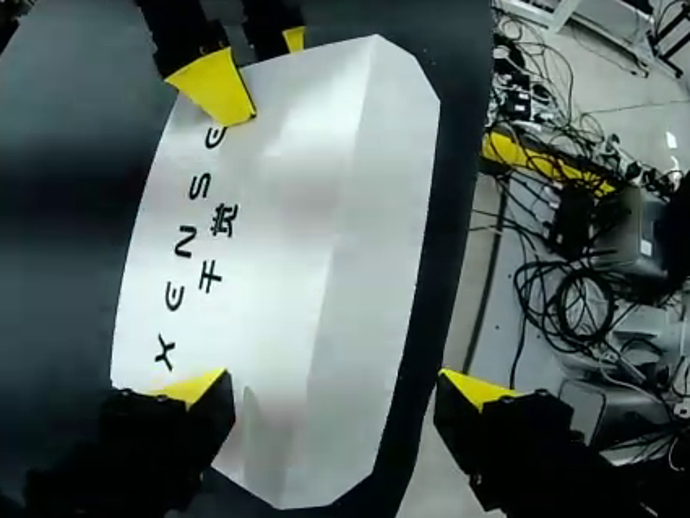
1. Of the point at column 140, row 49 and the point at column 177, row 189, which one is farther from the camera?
the point at column 140, row 49
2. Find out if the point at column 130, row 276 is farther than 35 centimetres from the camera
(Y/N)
N
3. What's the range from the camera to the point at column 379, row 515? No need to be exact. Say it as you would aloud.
nineteen centimetres
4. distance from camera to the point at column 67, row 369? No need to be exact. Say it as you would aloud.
twenty centimetres
